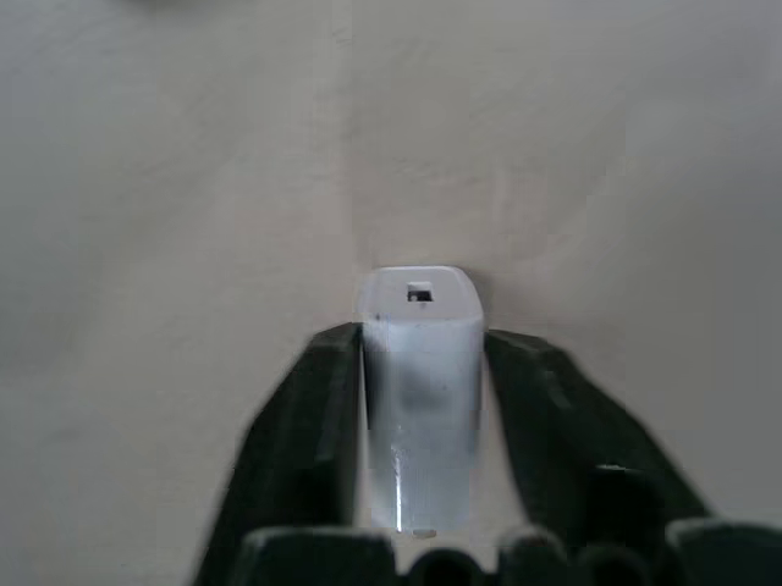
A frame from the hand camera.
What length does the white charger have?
approximately 2 inches
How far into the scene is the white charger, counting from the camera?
approximately 3 inches
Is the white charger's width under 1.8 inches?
yes
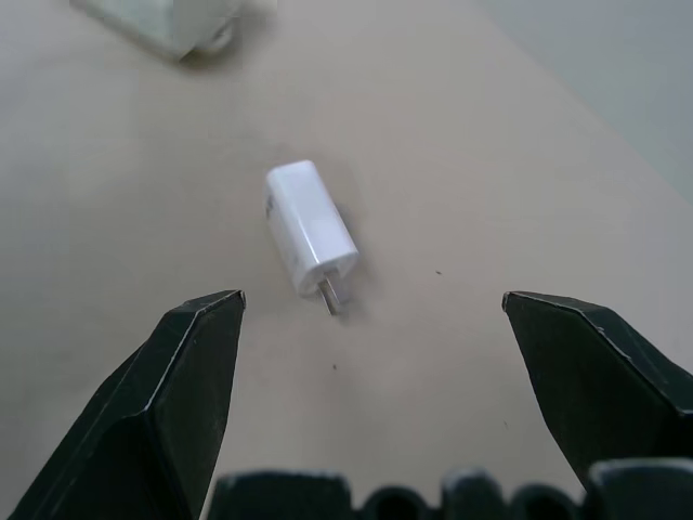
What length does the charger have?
approximately 3 inches
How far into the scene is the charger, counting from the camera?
approximately 7 inches
